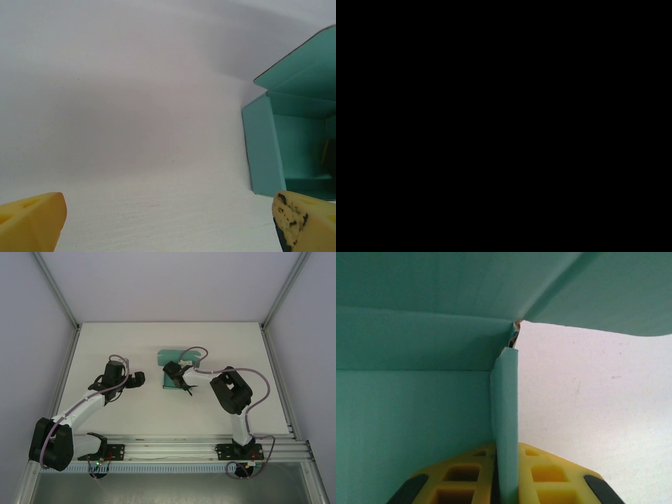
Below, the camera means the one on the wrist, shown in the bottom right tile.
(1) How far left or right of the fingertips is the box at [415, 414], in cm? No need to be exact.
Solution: It's 4 cm to the left.
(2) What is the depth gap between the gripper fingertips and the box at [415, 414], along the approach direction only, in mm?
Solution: Still 6 mm.
